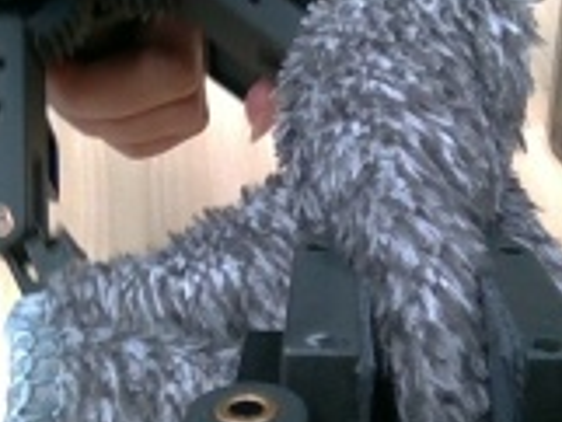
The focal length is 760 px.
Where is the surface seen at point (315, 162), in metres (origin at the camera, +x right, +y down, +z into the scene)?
(0.005, -0.006, 0.099)

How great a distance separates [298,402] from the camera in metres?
0.067

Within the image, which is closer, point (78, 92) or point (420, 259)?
point (420, 259)

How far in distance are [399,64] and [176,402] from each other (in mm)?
56

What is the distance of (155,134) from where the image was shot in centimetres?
24.1

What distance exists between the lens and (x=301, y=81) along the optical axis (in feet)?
0.378

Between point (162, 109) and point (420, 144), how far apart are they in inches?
5.91

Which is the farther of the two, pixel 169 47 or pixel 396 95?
pixel 169 47

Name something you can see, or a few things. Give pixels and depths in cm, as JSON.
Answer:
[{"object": "grey cloth", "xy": [396, 130], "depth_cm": 9.6}]

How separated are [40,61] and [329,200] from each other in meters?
0.104

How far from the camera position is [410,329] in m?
0.083

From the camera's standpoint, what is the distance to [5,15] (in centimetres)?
16.9

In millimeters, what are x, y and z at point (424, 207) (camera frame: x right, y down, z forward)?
(17, 0, 89)

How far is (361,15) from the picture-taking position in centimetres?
12.2

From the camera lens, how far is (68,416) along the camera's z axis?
8.6cm

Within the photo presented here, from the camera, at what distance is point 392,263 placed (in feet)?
0.284

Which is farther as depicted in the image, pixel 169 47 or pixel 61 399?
pixel 169 47

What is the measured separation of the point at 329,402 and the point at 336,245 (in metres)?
0.025
